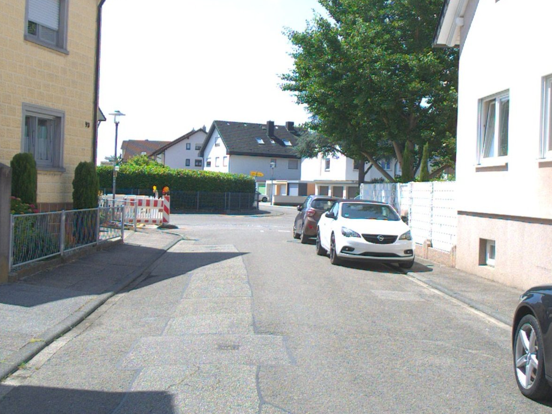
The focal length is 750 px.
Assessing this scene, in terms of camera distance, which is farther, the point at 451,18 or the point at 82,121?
the point at 82,121

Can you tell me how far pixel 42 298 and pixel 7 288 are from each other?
3.12 feet

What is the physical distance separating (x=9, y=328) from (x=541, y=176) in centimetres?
877

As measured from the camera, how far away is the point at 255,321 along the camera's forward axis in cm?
890

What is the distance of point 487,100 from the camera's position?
1564 centimetres

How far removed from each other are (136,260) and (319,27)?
38.5ft

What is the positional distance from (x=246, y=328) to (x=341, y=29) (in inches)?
833

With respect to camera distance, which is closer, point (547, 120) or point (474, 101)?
point (547, 120)

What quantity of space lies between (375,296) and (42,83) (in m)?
10.4

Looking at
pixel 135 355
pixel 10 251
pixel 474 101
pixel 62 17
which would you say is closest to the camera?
pixel 135 355

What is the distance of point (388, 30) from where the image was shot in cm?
2618

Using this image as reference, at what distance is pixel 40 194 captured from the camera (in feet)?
59.8

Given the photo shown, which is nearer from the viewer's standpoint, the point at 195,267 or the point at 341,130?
the point at 195,267

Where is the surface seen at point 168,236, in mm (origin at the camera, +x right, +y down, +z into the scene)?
(-3577, 934, 24931)

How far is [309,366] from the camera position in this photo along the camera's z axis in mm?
6645

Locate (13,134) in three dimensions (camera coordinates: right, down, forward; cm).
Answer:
(-595, -156, 1699)

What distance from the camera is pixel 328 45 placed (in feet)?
82.8

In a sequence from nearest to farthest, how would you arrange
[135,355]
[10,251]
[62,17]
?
[135,355]
[10,251]
[62,17]

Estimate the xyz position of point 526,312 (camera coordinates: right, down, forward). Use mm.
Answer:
(2066, 831, 6300)

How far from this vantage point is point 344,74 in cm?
2574

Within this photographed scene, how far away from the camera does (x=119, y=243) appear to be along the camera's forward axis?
2005cm

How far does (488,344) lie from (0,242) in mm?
7100

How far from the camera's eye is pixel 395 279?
579 inches
